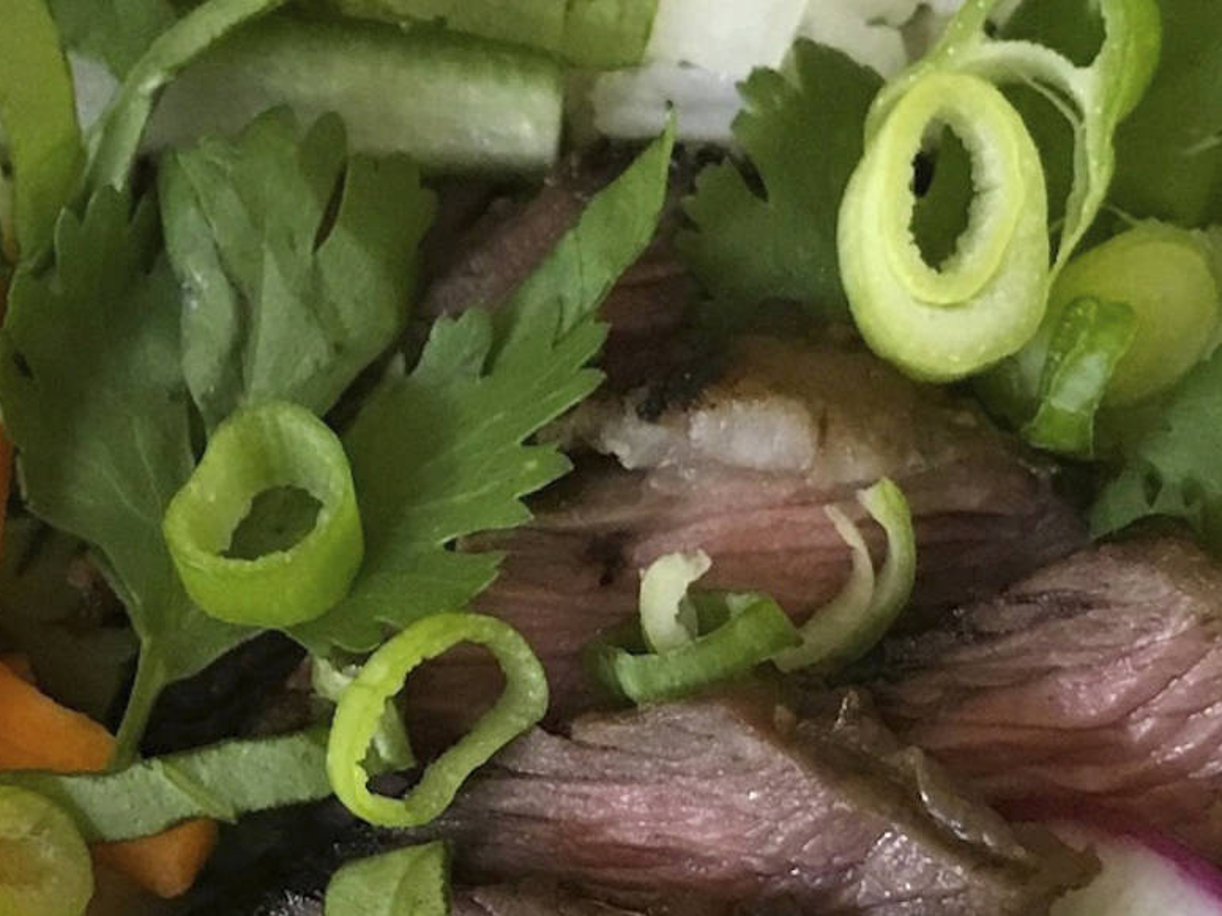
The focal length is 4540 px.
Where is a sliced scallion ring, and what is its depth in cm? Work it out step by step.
Location: (978, 257)
Endpoints: (943, 379), (948, 68)
Size in pixels = sqrt((948 - 943)**2 + (379 - 68)**2) = 311 px
Physical size ~ 1.6 cm
Distance from the camera = focal length * physical size / size in pixels = 4540 * 1.6 / 311 = 23.4 cm
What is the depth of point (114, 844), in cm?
23.5
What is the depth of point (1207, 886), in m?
0.230
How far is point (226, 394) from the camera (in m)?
0.235
